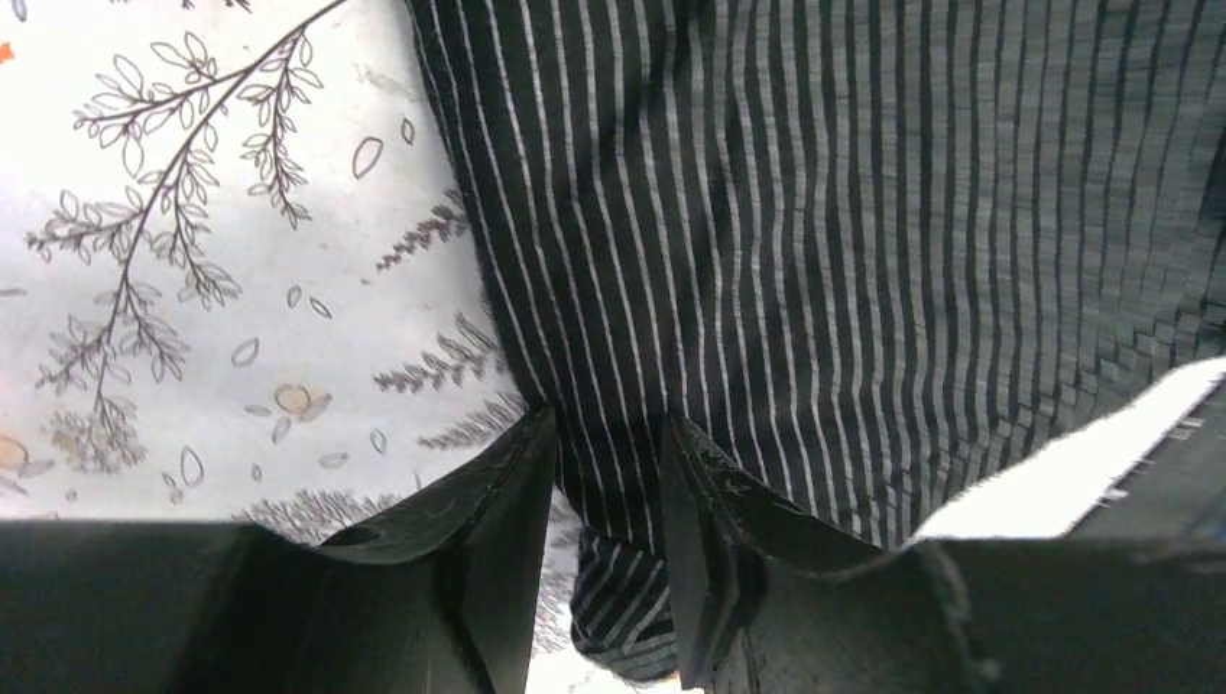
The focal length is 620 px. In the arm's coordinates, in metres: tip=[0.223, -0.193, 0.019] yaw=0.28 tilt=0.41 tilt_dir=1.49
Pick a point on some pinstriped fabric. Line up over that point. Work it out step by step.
Pinstriped fabric: pixel (845, 213)
Spot straight below the gripper: (606, 431)
Offset right in the image: about 0.049 m
Offset up in the image: about 0.052 m
Image right, in the arm's axes = (cos(yaw), sin(yaw)) = (cos(0.28), sin(0.28)) = (0.961, 0.276)
Image up, in the arm's axes = (-sin(yaw), cos(yaw)) = (-0.276, 0.961)
Move = offset right * image right + offset up * image up = 0.049 * (0.961, 0.276) + 0.052 * (-0.276, 0.961) = (0.033, 0.063) m
Goal = tip + move = (0.223, -0.193) + (0.033, 0.063) = (0.256, -0.130) m
Length of the move = sqrt(0.033^2 + 0.063^2) = 0.071 m
Already lined up (within 0.02 m)? 0.071 >= 0.02, so no
